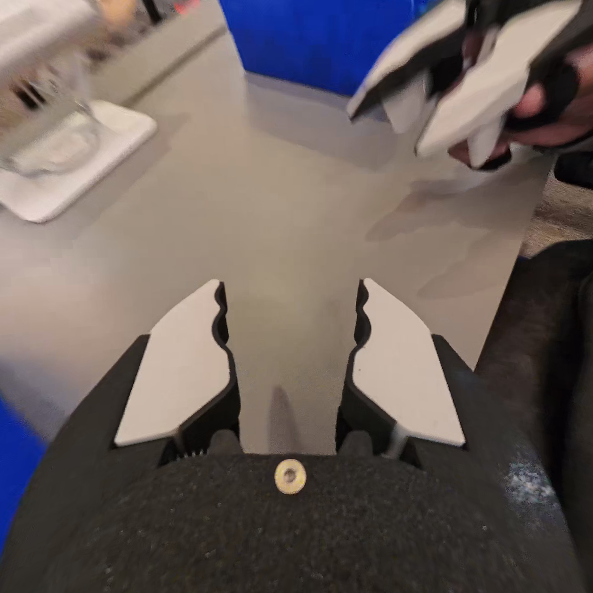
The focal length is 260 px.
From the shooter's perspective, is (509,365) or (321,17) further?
(321,17)

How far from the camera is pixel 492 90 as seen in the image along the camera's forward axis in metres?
0.133

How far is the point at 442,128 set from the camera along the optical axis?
142 millimetres

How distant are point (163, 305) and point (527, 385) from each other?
0.349 m

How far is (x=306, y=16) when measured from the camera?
0.303 meters

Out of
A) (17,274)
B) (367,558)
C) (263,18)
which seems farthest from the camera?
(263,18)

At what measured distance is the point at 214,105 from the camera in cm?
39.2

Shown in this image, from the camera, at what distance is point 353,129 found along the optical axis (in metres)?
0.327

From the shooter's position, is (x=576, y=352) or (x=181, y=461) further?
(x=576, y=352)

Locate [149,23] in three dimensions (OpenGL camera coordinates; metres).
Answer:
(-1.390, 2.582, -2.441)

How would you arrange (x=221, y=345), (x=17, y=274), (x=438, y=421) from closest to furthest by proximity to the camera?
1. (x=438, y=421)
2. (x=221, y=345)
3. (x=17, y=274)

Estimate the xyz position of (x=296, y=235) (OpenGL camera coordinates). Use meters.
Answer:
(0.000, 0.062, -0.265)

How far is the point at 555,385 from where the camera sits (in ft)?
0.751

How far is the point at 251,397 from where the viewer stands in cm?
20.2

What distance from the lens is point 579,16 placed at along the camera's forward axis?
12.7 cm

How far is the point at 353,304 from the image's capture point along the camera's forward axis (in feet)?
0.738

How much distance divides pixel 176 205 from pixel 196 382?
295 mm

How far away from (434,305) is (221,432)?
0.207 meters

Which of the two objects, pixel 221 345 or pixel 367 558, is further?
pixel 221 345

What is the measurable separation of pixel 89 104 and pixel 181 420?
0.526 meters

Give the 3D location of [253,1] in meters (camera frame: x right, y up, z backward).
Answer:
(-0.054, 0.368, -0.323)

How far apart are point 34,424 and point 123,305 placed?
0.118 metres

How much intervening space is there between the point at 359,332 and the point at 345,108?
14.34 inches
